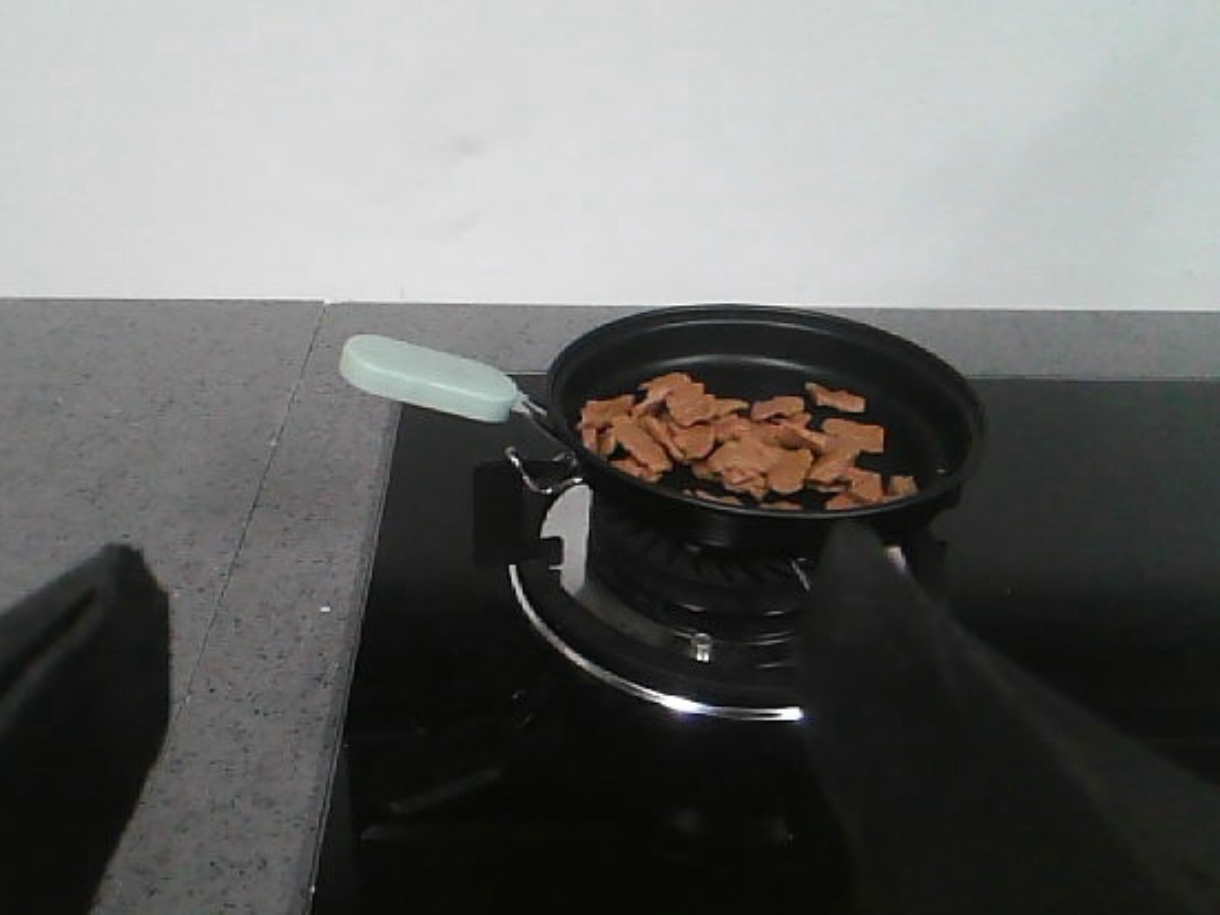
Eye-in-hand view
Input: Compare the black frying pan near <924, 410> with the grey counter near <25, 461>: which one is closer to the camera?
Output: The black frying pan is nearer the lens.
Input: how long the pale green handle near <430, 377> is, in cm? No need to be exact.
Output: It's about 7 centimeters long.
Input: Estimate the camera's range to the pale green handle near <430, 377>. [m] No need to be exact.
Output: That's 0.38 meters.
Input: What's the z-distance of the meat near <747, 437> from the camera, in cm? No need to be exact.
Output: It's roughly 42 centimeters from the lens.
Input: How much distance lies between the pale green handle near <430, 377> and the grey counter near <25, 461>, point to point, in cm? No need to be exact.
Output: Somewhere around 27 centimeters.
